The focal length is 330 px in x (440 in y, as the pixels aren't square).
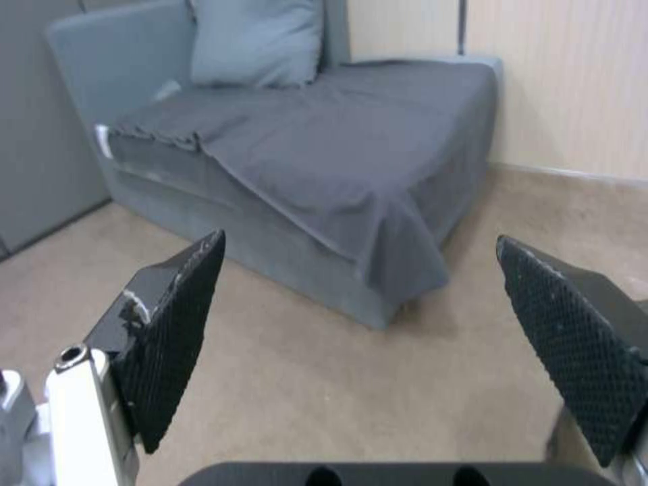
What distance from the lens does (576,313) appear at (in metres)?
0.083

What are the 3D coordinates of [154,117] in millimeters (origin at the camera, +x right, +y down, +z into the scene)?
(-570, -329, 1107)

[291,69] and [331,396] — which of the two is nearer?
[331,396]

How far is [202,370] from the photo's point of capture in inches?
28.64

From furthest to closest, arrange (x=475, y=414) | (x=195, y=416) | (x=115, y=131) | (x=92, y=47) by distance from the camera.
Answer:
(x=92, y=47)
(x=115, y=131)
(x=195, y=416)
(x=475, y=414)

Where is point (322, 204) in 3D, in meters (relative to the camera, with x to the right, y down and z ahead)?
(-0.004, -0.058, 0.596)

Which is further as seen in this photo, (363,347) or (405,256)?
(363,347)

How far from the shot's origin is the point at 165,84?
146.2cm

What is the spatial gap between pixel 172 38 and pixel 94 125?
43.0 centimetres

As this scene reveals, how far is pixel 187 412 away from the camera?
2.139 feet

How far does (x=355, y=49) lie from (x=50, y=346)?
123.9cm

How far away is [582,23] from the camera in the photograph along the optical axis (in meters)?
0.921

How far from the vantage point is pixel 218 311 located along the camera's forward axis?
33.65 inches

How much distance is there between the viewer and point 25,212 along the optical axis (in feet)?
4.415

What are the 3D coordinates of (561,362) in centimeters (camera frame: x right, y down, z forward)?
(6.4, 2.3, 9.0)

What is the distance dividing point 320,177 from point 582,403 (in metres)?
0.539

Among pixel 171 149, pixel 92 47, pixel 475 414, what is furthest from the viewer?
pixel 92 47

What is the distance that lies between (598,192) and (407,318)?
0.699 metres

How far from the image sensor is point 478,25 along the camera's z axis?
106.3 centimetres

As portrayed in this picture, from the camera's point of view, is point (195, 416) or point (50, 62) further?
point (50, 62)

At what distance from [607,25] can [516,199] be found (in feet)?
1.313

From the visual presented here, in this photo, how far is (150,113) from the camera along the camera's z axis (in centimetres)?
116.7

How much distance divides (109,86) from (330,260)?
3.805ft
